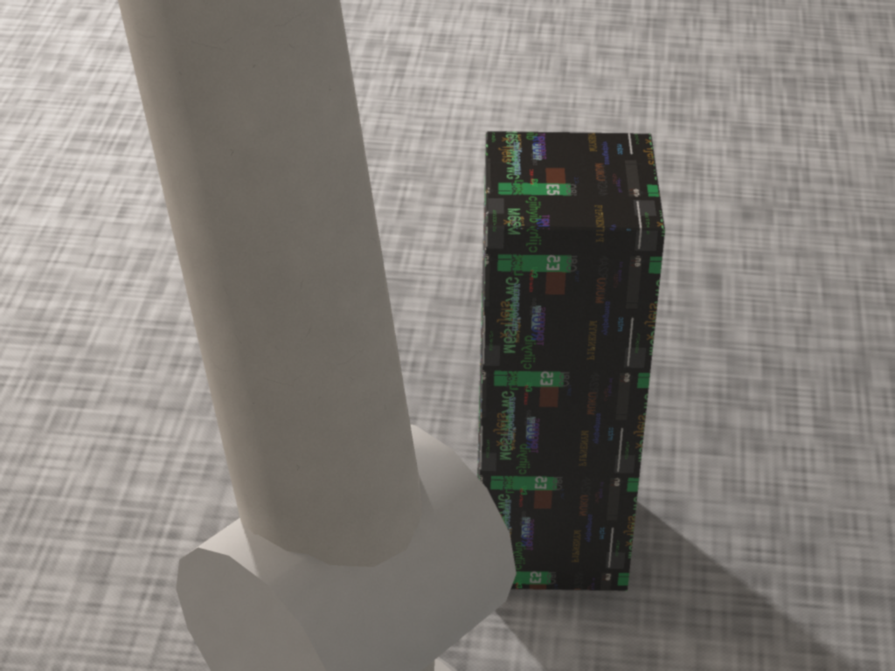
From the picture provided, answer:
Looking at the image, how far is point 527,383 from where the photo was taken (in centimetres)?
75.3

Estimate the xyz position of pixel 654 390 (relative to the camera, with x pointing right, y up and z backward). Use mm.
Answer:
(112, -30, -950)

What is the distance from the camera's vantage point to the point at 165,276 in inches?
40.40

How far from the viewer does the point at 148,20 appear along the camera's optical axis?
52.0cm

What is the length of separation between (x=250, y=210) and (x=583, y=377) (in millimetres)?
245

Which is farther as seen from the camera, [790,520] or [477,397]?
[477,397]

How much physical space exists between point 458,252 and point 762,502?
261mm

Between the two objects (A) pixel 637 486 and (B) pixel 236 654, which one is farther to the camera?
(A) pixel 637 486

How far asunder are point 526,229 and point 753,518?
9.81 inches

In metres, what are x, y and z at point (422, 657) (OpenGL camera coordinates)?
(-0.009, -0.119, -0.647)

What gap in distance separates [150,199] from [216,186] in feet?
1.834

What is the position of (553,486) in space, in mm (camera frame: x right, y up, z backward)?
(48, -68, -791)

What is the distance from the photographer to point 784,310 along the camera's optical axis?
1.005m

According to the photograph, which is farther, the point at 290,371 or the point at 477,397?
the point at 477,397

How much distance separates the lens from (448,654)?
31.62 inches

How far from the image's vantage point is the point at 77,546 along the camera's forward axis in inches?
33.66

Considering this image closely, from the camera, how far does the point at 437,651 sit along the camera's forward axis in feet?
2.153

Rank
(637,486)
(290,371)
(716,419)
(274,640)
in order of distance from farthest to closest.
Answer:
(716,419) → (637,486) → (274,640) → (290,371)

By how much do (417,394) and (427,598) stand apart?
0.317 m

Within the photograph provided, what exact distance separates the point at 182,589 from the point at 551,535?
0.699 ft

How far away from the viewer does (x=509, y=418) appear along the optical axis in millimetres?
766

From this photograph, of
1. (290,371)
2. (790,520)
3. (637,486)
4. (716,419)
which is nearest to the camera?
(290,371)

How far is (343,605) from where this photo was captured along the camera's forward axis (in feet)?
2.011
